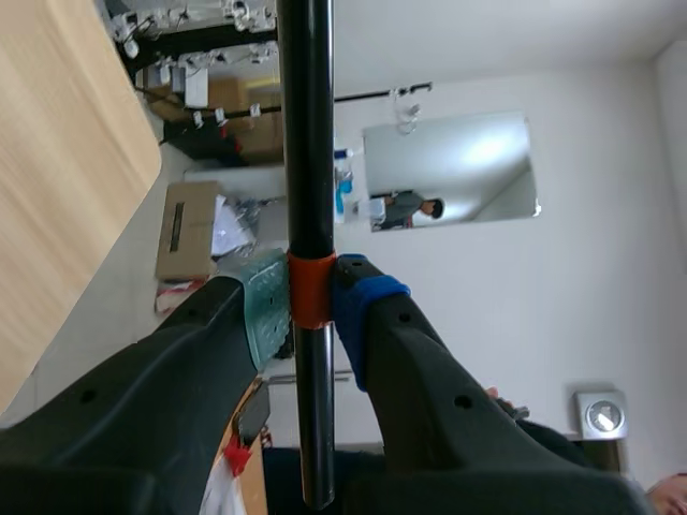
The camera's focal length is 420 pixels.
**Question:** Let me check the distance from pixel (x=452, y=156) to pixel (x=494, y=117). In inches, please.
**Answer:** 12.1 inches

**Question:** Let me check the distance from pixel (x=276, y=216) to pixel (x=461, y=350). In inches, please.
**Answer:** 47.8 inches

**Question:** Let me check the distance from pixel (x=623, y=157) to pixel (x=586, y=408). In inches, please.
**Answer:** 51.1 inches

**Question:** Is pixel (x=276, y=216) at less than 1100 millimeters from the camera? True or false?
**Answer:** false

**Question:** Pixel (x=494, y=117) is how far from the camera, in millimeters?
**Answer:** 2266 millimeters

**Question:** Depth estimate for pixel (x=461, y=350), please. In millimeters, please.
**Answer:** 2149 millimeters

